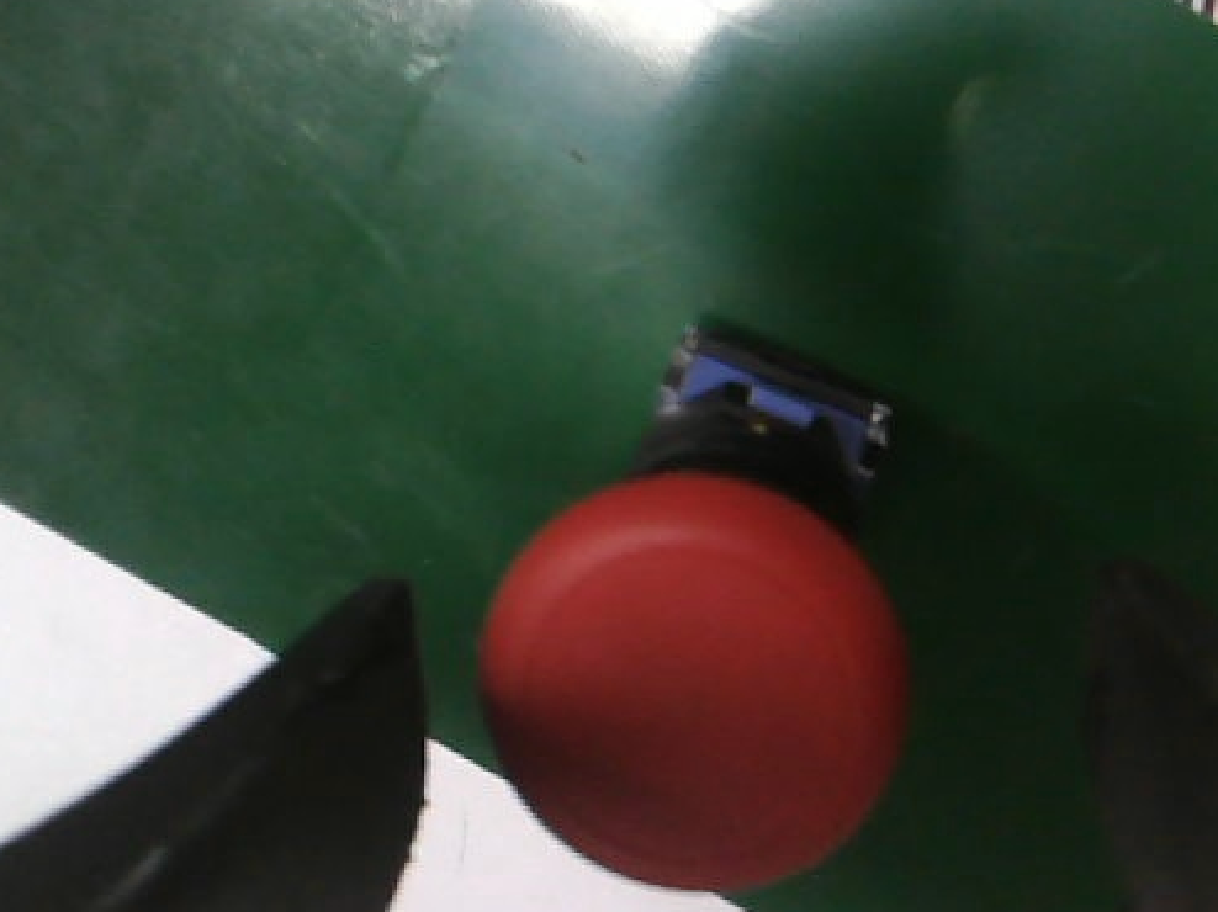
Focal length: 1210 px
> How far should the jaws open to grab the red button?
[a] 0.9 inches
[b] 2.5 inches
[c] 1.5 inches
[c] 1.5 inches
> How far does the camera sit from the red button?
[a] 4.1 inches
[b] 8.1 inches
[a] 4.1 inches
